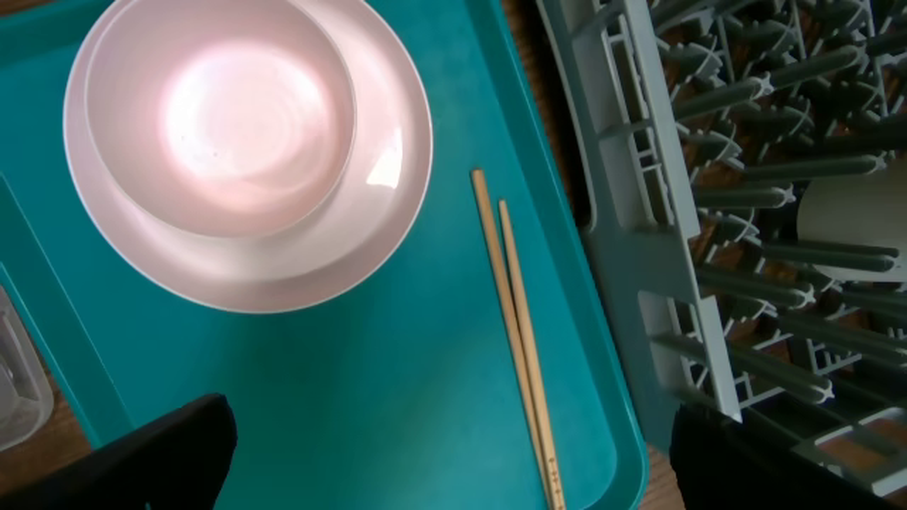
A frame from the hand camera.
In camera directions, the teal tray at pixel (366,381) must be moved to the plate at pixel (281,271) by 0.05 m to the left, 0.07 m up and 0.02 m back.
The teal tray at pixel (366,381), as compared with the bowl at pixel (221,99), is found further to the right in the image.
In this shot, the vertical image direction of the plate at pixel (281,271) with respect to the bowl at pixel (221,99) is down.
